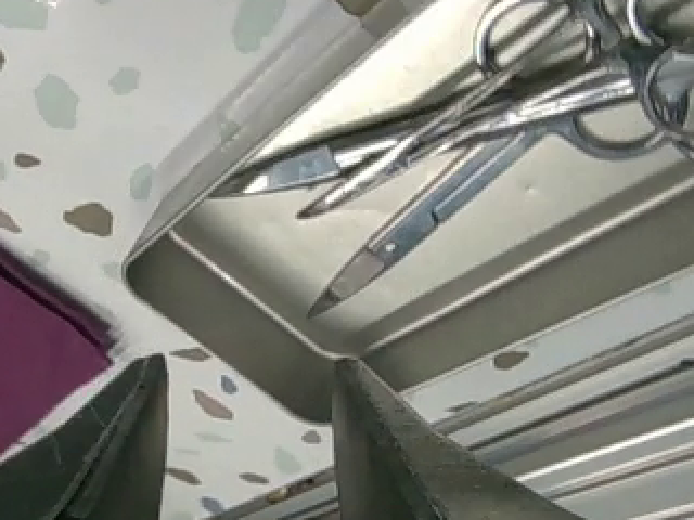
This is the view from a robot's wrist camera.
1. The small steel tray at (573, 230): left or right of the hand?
right
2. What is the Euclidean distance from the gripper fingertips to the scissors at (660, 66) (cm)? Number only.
11.9
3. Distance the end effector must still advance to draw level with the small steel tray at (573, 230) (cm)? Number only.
7.7
